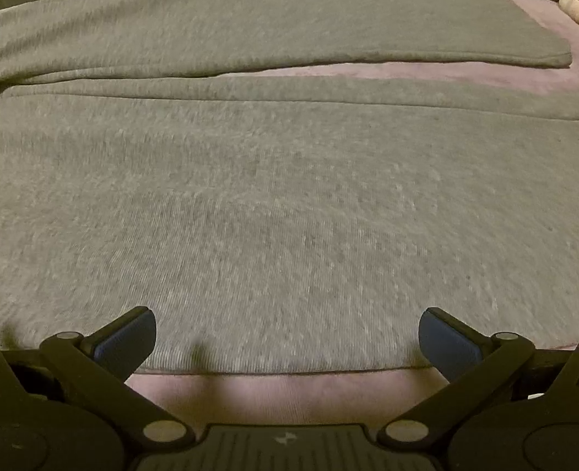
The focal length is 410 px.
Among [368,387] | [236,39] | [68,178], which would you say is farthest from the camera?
[236,39]

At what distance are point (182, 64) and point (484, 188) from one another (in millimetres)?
267

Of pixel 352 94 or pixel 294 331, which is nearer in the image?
pixel 294 331

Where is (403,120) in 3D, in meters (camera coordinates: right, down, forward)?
(0.089, -0.089, 0.301)

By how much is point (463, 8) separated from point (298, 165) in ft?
1.126

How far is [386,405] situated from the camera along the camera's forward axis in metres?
0.191

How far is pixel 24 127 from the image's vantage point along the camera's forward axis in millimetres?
277

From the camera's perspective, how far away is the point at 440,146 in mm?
287

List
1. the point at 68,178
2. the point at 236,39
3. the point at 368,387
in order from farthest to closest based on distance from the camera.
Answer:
the point at 236,39, the point at 68,178, the point at 368,387

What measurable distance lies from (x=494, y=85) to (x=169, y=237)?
31.6 centimetres

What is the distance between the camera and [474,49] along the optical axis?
358 mm

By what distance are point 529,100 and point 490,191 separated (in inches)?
5.44

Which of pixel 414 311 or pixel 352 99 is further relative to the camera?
pixel 352 99

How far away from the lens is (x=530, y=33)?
1.268 feet

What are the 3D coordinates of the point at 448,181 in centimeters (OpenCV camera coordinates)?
(11.1, -3.7, 26.9)

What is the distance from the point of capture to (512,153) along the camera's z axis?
28.5 centimetres

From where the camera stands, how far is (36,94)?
304 millimetres

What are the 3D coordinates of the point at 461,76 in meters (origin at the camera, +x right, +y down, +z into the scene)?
(0.164, -0.150, 0.344)

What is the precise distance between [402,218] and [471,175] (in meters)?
0.072

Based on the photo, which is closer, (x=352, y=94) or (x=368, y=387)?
(x=368, y=387)

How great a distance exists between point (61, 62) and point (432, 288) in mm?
369

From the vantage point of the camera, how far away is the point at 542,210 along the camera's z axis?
252 mm

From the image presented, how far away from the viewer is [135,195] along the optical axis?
0.259 metres
